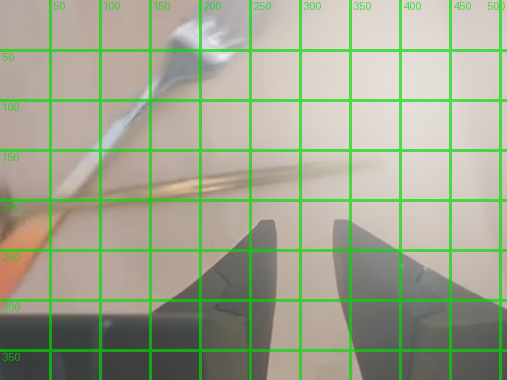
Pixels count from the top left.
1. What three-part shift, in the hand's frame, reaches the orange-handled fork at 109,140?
Left 7.9 centimeters; up 1.0 centimeters; forward 5.8 centimeters.
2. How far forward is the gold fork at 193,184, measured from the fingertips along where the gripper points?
Roughly 5.2 centimeters.
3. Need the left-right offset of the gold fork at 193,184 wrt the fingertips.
Left 4.4 centimeters.
